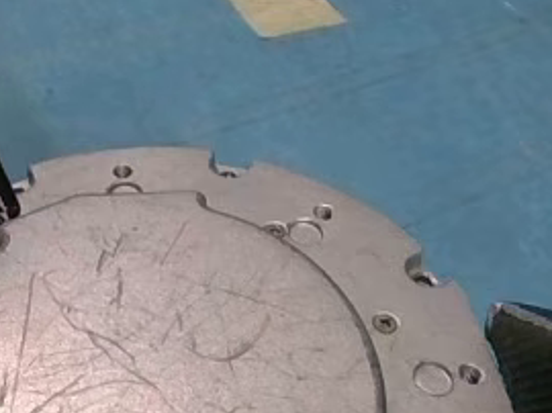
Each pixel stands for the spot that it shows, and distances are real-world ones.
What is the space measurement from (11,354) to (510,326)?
0.057 meters

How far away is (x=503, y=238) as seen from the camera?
179 millimetres

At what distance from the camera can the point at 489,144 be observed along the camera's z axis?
19.7 cm

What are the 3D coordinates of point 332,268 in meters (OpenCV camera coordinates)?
(0.007, 0.008, 0.106)

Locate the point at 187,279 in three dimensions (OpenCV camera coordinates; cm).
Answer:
(-1.1, 0.9, 9.5)

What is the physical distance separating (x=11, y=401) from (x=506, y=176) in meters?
0.137

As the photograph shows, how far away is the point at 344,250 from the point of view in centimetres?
10.9

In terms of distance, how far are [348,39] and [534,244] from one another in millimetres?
70

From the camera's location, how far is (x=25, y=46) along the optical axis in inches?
7.67

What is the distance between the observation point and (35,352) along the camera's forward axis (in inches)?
3.42

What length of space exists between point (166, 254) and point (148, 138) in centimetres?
8.9

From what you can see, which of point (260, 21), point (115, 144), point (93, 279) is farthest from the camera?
point (260, 21)

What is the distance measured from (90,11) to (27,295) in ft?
0.434

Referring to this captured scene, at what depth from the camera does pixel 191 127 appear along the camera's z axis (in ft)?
0.610

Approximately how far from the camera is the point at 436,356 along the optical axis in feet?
0.325

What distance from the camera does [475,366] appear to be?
10.0 cm

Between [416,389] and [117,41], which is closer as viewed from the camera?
[416,389]

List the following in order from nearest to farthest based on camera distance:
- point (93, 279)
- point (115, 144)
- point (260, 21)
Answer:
point (93, 279) < point (115, 144) < point (260, 21)

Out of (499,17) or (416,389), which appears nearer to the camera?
(416,389)

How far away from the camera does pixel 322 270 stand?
0.098 meters

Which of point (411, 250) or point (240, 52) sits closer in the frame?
point (411, 250)

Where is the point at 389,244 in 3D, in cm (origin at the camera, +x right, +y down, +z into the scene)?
(1.5, 0.5, 11.1)

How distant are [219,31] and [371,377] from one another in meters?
0.138
